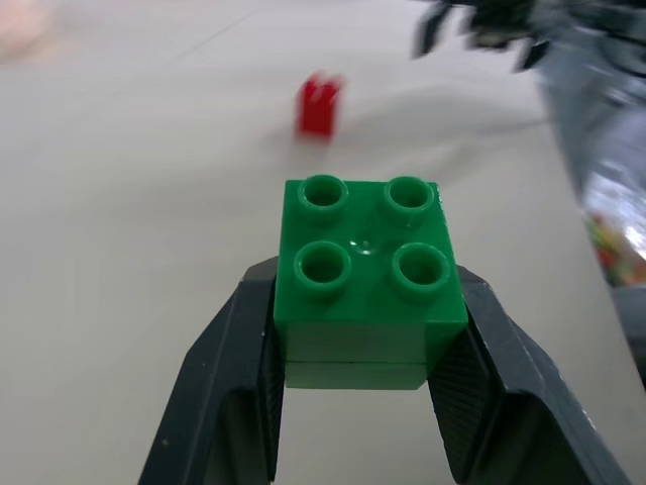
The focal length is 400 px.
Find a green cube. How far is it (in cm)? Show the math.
Pixel: (368, 292)
Edge pixels: (276, 280), (459, 284)
Span in the image = √((459 − 276)² + (284 − 280)²) = 183 px
Real span ≈ 3.2 cm
Depth = focal length × real span / span in the image = 400 × 3.2 / 183 = 7.0 cm
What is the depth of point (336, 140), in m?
0.316
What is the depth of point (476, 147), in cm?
32.7
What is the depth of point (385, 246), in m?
0.074
